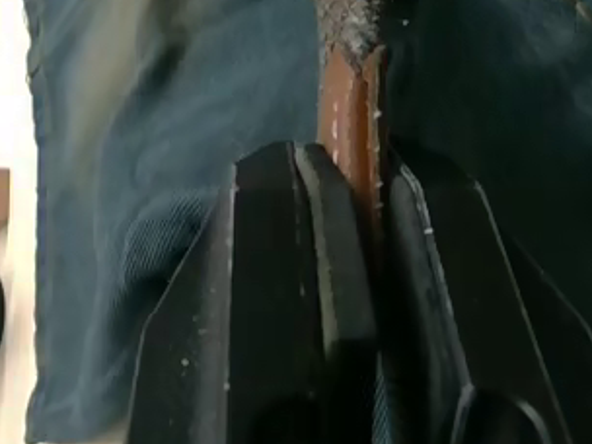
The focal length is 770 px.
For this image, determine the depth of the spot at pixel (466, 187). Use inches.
2.9 inches

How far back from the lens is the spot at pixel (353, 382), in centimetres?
6.6 centimetres

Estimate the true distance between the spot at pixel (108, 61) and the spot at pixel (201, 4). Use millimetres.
92 millimetres

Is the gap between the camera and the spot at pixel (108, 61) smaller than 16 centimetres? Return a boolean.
false

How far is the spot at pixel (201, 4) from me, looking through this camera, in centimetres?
24.4 centimetres

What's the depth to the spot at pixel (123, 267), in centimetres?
25.1 centimetres

